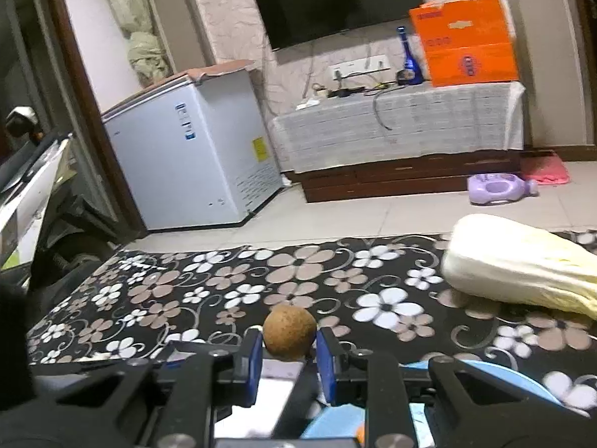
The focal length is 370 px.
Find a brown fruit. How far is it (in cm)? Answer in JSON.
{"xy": [290, 328], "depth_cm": 13.1}
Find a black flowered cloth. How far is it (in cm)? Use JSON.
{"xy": [382, 294], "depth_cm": 43.2}
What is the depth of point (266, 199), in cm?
226.2
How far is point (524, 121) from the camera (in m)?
1.540
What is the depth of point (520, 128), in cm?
133.2
